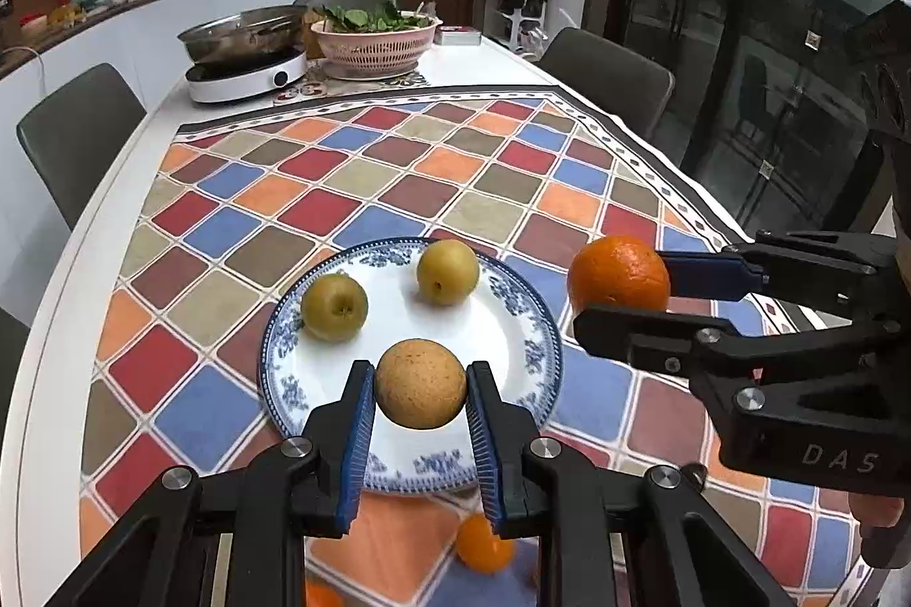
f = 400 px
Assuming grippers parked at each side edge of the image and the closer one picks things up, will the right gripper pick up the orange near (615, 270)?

yes

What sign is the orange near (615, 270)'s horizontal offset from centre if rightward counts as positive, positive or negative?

positive

